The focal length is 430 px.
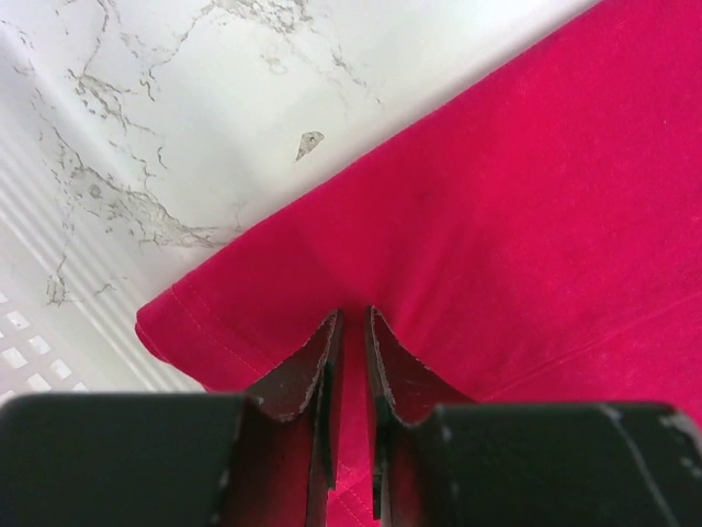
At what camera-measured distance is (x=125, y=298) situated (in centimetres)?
16.1

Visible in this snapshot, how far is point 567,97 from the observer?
0.132 meters

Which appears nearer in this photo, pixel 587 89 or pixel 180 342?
pixel 587 89

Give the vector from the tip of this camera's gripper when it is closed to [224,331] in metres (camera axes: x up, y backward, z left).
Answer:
(-0.006, -0.008, 0.047)

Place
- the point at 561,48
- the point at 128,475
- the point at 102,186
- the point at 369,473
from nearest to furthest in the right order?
the point at 128,475 < the point at 561,48 < the point at 102,186 < the point at 369,473

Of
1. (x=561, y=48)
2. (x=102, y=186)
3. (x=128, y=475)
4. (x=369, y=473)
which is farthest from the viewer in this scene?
(x=369, y=473)

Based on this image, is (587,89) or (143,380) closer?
(587,89)

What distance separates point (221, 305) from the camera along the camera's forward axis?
0.506ft

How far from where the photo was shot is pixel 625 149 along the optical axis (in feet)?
0.446

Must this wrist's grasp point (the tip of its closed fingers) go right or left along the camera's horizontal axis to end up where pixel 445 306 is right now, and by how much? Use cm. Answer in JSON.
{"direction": "right", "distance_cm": 3.3}

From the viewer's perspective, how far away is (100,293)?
6.32 inches

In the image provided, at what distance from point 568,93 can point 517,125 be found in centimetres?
1.8

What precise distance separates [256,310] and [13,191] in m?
0.096

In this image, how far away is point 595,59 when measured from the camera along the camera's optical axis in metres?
0.129

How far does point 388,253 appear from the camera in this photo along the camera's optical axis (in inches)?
5.76

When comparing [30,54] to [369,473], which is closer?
[30,54]

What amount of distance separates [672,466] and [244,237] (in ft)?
0.439

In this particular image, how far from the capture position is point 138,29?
0.446 ft

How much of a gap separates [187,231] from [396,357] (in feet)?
0.308

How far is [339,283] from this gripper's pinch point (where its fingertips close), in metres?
0.013

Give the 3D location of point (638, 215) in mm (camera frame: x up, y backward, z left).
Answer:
(16, -141, -93)

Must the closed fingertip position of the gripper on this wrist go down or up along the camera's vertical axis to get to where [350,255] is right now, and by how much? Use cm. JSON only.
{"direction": "up", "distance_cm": 2.2}

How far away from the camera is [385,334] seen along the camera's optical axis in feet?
0.388

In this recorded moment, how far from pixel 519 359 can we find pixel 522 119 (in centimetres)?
8.3

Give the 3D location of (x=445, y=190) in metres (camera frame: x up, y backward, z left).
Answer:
(0.024, -0.139, -0.029)

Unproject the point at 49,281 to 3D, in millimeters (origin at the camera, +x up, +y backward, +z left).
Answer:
(-6, -160, 116)

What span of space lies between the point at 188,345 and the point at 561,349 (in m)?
0.136
